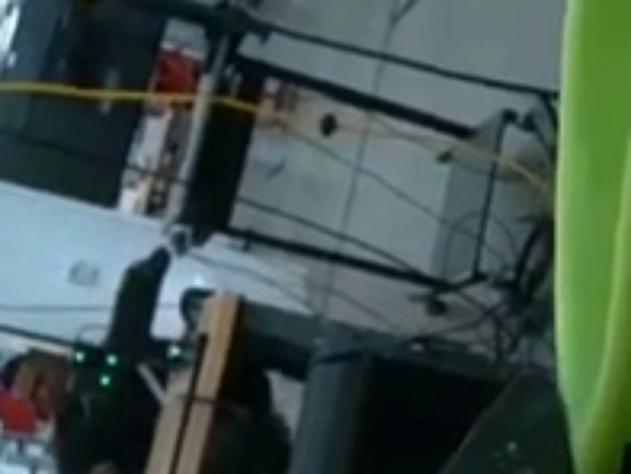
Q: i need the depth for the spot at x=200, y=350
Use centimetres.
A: 283
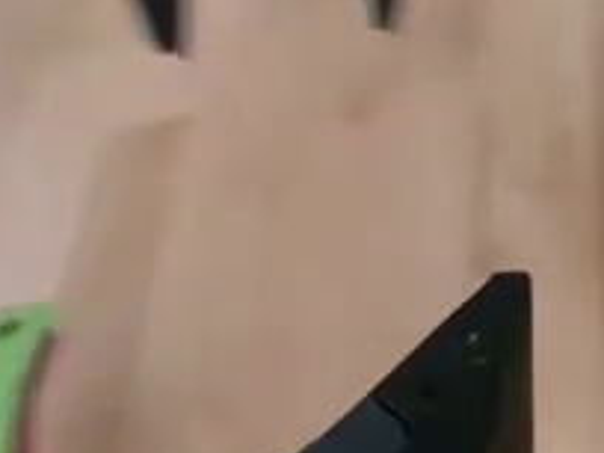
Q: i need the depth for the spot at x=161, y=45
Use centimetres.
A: 24
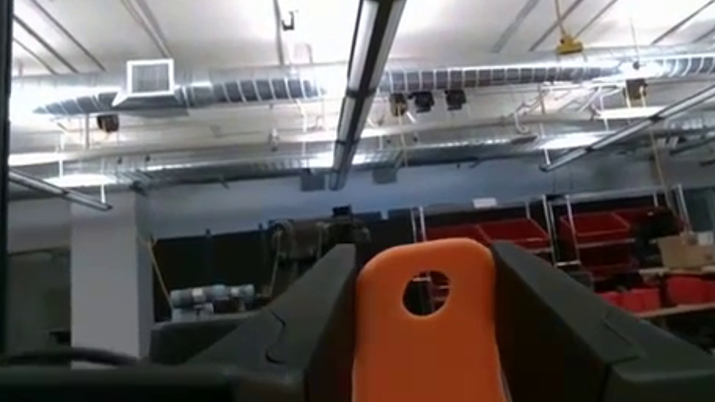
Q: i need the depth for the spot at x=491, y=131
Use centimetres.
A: 476
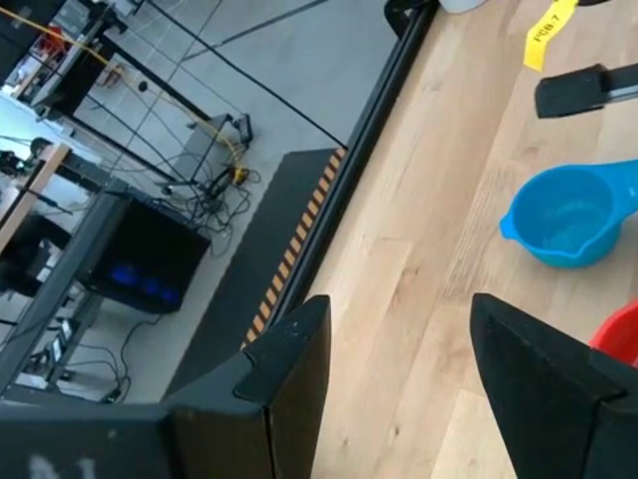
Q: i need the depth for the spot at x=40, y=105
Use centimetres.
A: 249
